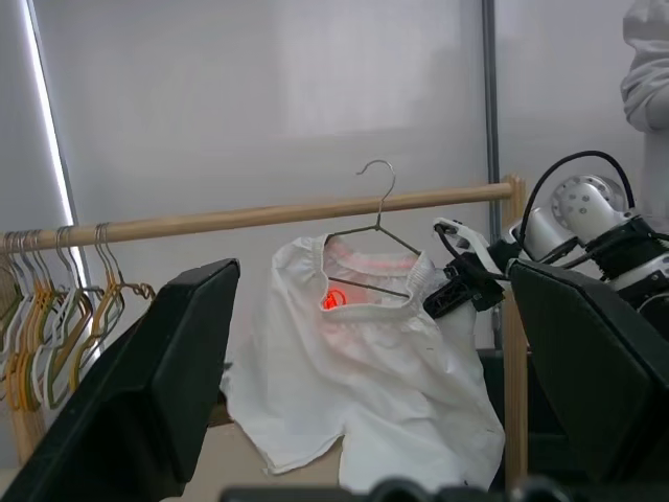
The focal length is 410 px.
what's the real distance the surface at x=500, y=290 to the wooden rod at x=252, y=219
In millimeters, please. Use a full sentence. The direct distance between the surface at x=500, y=290 and the wooden rod at x=252, y=219 works out to 389 millimeters.
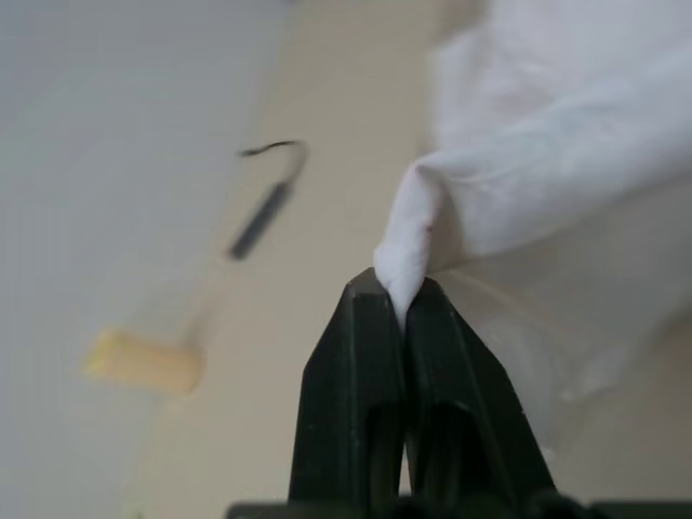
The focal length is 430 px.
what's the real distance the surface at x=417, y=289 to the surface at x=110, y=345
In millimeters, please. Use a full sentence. The direct distance between the surface at x=417, y=289 and the surface at x=110, y=345 works out to 494 millimeters.
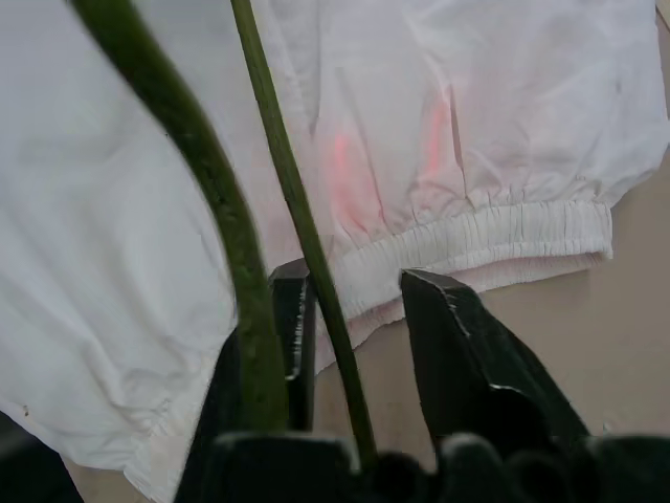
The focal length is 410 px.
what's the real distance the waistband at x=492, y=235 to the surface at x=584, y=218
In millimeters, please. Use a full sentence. The direct distance between the waistband at x=492, y=235 and the surface at x=584, y=218 works out to 38 millimeters.
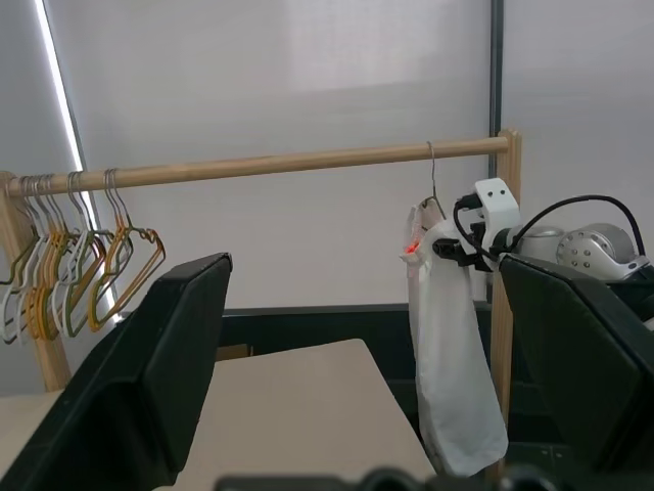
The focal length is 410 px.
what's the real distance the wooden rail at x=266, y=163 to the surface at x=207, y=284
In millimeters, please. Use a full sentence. The direct distance between the wooden rail at x=266, y=163 and the surface at x=207, y=284 works out to 599 millimeters.
